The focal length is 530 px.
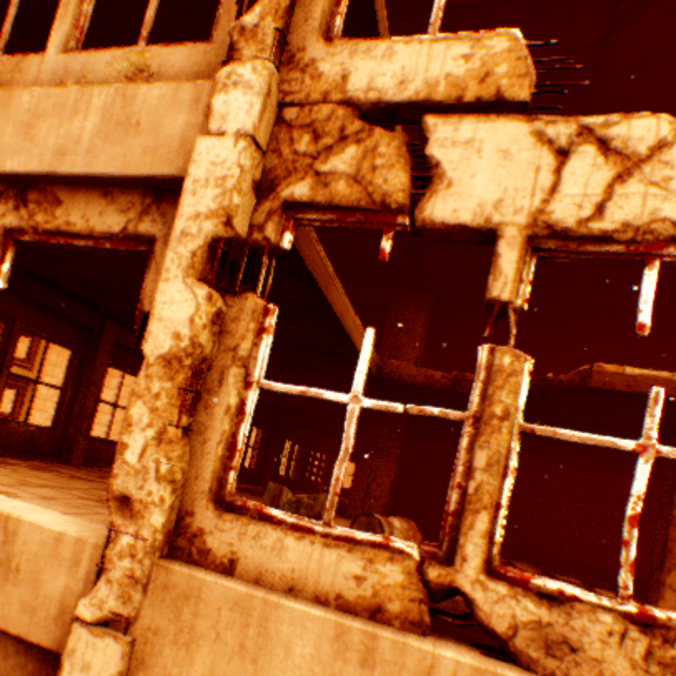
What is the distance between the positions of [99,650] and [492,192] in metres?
3.32

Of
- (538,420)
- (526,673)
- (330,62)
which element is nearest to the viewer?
(526,673)

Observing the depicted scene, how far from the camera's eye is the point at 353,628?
246cm

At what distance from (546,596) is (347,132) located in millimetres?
2820

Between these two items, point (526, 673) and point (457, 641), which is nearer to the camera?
point (526, 673)

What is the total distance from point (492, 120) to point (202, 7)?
482cm

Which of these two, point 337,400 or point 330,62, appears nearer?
point 337,400

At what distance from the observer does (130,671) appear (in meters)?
2.59

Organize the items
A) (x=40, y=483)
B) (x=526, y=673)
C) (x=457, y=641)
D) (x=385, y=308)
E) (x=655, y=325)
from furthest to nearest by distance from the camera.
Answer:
(x=385, y=308)
(x=655, y=325)
(x=40, y=483)
(x=457, y=641)
(x=526, y=673)

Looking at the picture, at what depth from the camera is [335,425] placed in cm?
1800

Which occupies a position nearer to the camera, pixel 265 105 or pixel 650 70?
pixel 265 105

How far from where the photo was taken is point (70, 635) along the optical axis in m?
2.64

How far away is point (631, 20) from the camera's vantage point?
9.74 m

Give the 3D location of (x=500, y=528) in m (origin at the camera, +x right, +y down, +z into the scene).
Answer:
(0.80, 0.97, 2.68)

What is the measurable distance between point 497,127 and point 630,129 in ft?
2.12

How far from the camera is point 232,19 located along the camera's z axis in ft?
12.9

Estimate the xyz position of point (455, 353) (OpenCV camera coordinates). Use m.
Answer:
(3.70, 0.66, 17.96)

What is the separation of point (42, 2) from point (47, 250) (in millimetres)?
3118

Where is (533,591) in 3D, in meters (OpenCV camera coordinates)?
(0.93, 1.23, 2.54)

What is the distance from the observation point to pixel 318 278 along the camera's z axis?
5.65 metres

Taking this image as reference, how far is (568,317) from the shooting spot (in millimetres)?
13368

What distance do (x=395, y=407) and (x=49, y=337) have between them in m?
7.27

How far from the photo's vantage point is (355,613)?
2.61 meters
